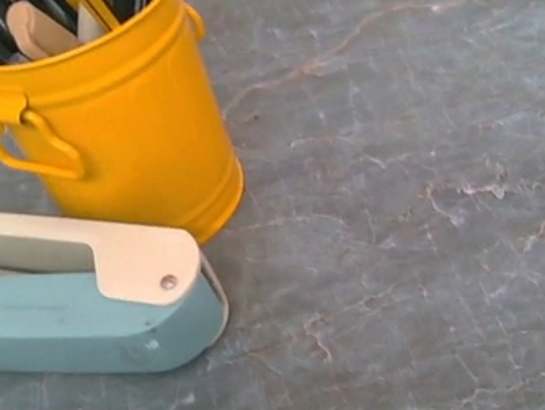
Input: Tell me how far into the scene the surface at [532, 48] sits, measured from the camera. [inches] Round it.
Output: It's about 14 inches away.
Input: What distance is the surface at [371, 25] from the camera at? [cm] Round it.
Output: Around 41 centimetres.
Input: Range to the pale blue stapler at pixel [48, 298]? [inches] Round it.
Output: About 10 inches from the camera.
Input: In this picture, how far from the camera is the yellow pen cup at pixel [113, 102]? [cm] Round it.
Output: Somewhere near 24 centimetres.
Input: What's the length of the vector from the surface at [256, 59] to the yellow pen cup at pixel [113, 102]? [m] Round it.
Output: Around 0.18 metres, point to point.
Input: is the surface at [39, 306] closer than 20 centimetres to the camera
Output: no
